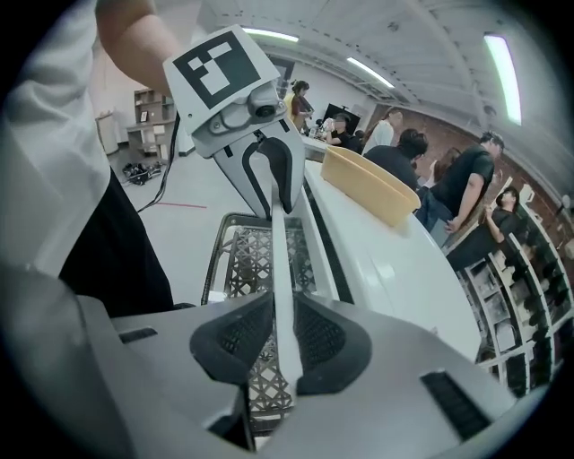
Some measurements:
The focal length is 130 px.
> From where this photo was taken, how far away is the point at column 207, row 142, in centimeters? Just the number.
11.7
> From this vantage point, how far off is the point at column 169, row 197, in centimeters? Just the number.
135.6
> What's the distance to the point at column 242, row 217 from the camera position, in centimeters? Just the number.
49.5
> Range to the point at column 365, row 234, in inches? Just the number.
5.8
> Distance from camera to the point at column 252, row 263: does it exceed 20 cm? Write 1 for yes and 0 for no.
1
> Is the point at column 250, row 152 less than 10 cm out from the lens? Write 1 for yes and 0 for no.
0
